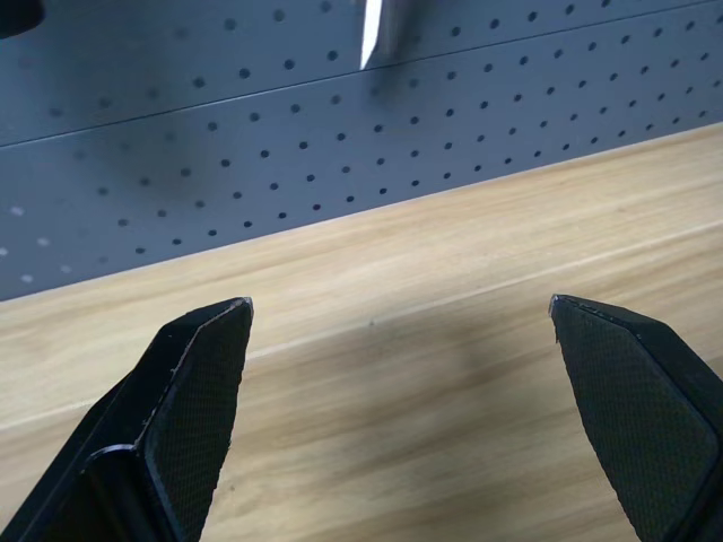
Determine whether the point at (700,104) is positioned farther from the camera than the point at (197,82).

Yes

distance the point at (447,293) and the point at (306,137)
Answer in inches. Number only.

5.1

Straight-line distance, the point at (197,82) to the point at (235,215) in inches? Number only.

3.5

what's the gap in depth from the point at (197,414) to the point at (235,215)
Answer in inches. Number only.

8.9

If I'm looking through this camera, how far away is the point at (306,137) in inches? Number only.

10.8

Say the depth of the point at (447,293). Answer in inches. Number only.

10.3

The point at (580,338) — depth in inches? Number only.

3.7

